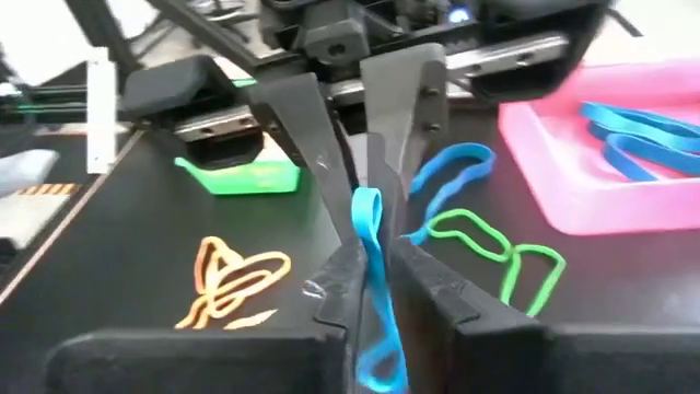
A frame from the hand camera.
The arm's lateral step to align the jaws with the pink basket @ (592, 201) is 17.1 centimetres to the right.
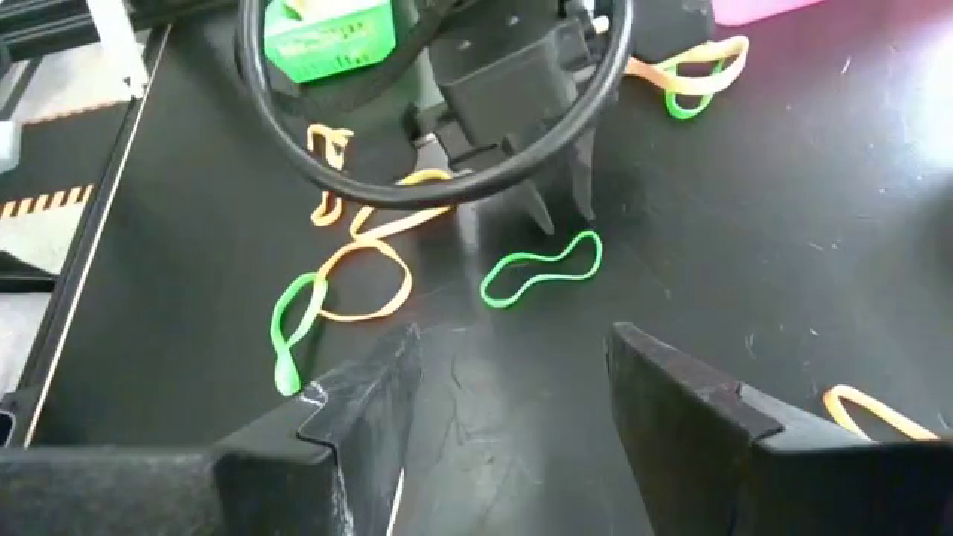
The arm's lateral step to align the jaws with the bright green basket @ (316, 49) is 13.3 centimetres to the left.
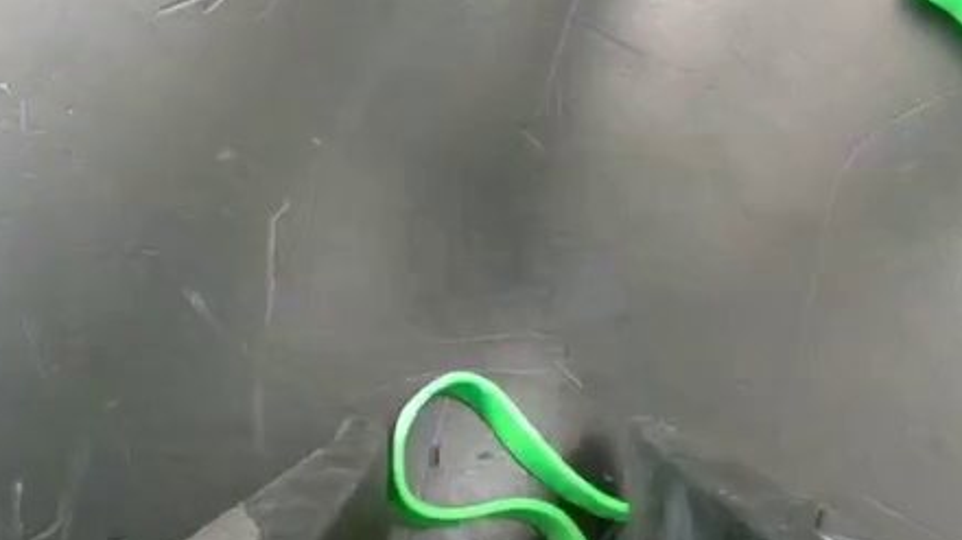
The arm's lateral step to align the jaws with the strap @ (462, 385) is 0.8 centimetres to the left.
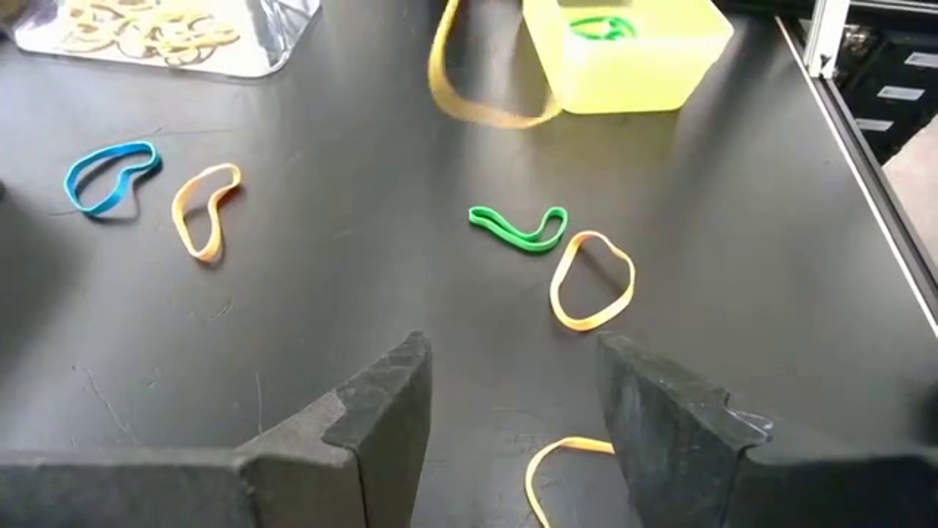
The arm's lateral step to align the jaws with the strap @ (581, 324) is 5.0 centimetres to the right.
